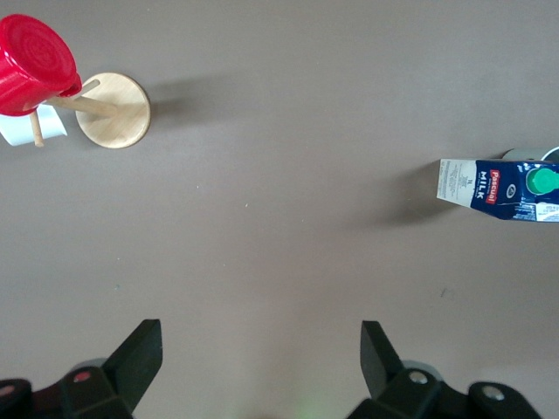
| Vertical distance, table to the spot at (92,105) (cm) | 9 |
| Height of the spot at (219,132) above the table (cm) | 0 |
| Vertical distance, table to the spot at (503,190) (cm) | 17 |
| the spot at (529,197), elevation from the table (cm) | 20 |
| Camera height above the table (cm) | 61 |
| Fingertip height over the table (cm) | 46 |
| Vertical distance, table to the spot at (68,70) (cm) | 26 |
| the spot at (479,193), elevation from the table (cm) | 13 |
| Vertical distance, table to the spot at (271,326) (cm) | 0 |
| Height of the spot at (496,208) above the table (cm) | 17 |
